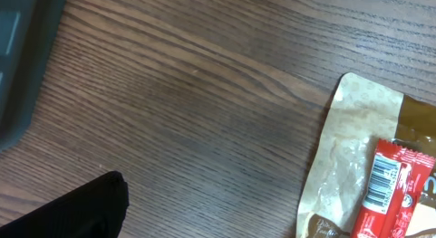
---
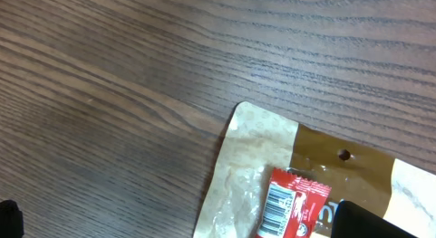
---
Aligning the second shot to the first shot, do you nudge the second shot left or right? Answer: Right
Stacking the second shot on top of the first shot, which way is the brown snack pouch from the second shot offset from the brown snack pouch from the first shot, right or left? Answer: Left
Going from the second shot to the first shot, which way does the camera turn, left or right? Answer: Left
